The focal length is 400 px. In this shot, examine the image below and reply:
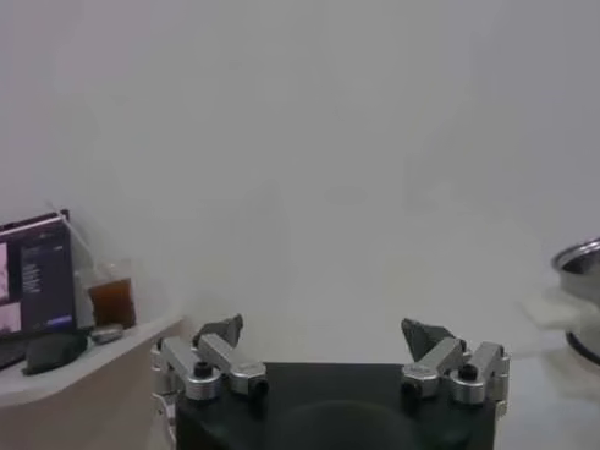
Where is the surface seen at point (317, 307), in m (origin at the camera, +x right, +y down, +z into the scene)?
(0.033, 0.158, 0.774)

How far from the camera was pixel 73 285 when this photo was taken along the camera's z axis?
2.770ft

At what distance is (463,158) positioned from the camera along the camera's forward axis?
69.9 cm

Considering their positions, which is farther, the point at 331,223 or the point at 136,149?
the point at 136,149

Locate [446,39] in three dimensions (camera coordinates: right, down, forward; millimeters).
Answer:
(257, -324, 695)

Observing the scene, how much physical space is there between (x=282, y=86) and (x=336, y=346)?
0.507 meters

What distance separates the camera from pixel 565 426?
48.0 centimetres

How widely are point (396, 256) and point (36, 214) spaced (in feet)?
2.606

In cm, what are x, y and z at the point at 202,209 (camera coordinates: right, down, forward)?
(-19.8, -3.1, 81.9)

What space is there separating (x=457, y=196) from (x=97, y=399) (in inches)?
34.50

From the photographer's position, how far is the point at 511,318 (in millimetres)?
694

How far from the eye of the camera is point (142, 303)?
0.861m

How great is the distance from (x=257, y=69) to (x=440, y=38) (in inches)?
13.38

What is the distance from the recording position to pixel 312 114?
757 mm

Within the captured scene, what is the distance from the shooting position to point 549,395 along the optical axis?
550 millimetres

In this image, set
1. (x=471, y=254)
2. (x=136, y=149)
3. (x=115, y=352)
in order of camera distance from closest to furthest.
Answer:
1. (x=115, y=352)
2. (x=471, y=254)
3. (x=136, y=149)

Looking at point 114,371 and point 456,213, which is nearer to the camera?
point 456,213

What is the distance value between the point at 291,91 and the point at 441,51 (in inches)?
10.94

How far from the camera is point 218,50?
31.26 inches

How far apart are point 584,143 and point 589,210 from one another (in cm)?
11.2

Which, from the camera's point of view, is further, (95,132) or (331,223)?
(95,132)

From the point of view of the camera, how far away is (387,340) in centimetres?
74.5

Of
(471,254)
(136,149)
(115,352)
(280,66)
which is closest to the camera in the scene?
(115,352)
